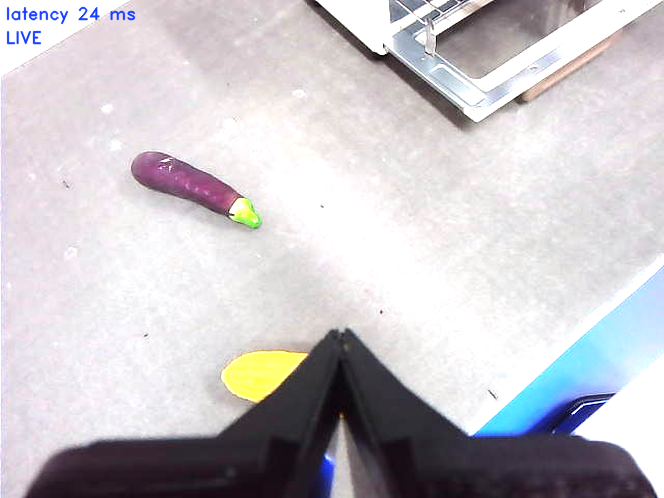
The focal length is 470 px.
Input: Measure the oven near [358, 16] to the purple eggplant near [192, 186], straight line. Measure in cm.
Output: 26.9 centimetres
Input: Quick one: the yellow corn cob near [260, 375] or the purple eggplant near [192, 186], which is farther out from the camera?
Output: The purple eggplant
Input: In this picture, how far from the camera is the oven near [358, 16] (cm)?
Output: 53.8 centimetres
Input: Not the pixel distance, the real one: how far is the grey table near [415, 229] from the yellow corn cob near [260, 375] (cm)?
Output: 20.3 centimetres
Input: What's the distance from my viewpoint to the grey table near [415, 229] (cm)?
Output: 46.9 centimetres
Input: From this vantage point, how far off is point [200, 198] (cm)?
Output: 50.0 centimetres
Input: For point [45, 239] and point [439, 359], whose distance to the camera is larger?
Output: Point [45, 239]
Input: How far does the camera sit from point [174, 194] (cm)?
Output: 52.2 centimetres
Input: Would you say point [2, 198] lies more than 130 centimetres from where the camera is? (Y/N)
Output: N
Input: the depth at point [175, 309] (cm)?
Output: 47.7 centimetres
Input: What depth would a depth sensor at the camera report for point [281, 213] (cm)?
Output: 50.6 centimetres
